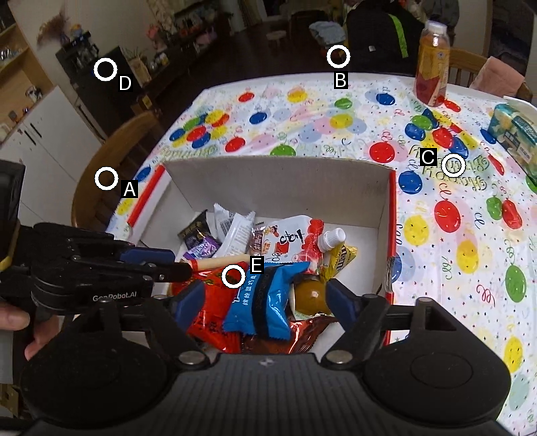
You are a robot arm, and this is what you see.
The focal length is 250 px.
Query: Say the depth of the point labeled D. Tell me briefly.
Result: Depth: 153.8 centimetres.
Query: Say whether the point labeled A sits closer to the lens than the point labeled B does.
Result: yes
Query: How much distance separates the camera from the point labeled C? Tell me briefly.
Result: Around 31.9 centimetres.
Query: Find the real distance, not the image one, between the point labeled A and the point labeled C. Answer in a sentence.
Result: I'd say 80.1 centimetres.
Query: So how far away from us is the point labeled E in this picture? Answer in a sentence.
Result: It's roughly 25.7 centimetres from the lens.
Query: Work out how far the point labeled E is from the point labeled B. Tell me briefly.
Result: Straight line: 252.3 centimetres.
